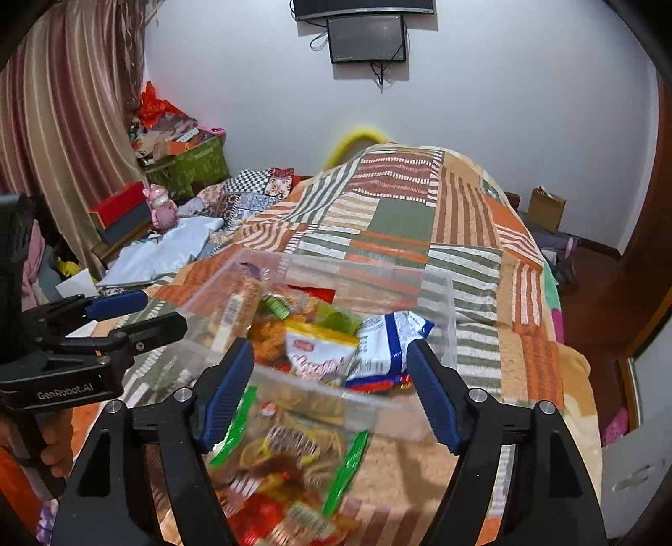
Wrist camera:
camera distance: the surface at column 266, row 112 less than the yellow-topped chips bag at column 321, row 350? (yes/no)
no
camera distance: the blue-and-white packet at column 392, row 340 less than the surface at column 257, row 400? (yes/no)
no
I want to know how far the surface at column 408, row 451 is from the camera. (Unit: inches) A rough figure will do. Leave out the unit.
7
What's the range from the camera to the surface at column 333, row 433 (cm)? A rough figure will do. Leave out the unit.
19
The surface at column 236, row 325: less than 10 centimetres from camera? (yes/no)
no
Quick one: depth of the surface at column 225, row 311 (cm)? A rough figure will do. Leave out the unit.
23
